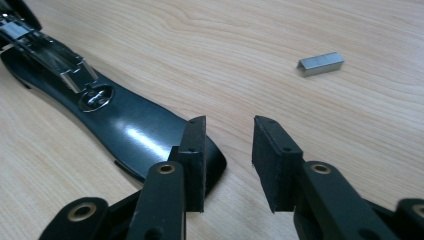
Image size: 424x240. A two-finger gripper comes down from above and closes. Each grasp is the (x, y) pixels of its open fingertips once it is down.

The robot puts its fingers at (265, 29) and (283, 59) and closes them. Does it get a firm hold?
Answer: No

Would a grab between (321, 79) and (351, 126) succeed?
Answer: No

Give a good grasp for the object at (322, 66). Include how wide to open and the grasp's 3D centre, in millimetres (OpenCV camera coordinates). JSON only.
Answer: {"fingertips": [[309, 54], [329, 80]], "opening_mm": 35, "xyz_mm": [94, -46, 187]}

